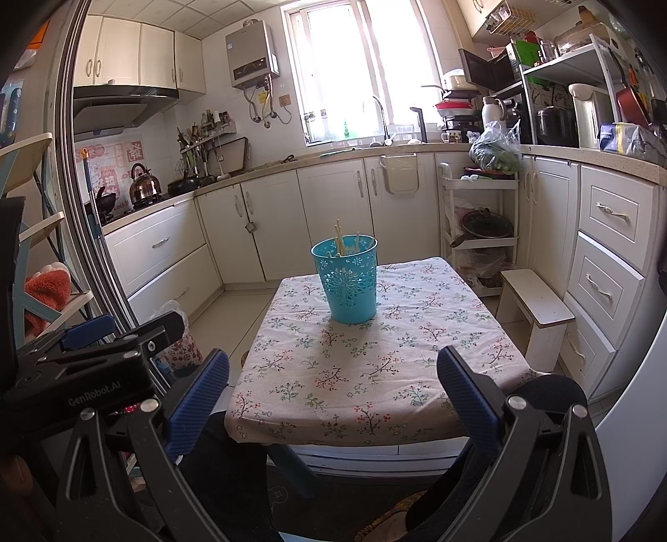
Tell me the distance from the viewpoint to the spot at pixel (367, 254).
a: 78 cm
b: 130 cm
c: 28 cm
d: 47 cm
d
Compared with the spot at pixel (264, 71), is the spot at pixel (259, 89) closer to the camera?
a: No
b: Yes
a
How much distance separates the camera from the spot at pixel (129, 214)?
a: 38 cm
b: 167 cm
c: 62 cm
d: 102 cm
d
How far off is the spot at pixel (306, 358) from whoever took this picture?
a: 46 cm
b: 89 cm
a
